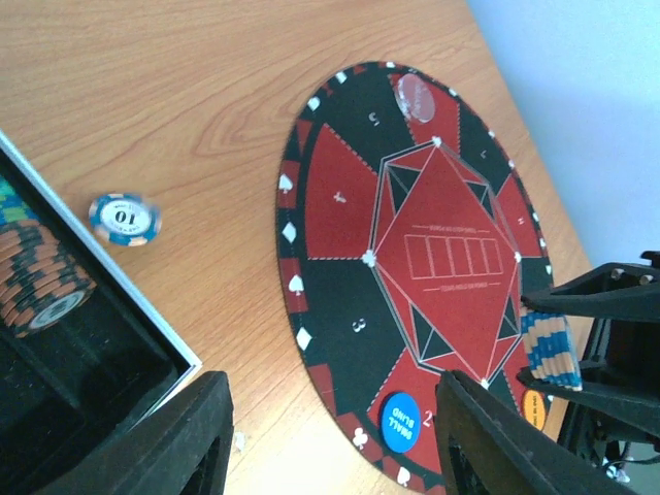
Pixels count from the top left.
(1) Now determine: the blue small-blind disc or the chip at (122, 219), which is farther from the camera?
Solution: the blue small-blind disc
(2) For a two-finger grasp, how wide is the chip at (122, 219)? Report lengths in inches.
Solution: about 1.6 in
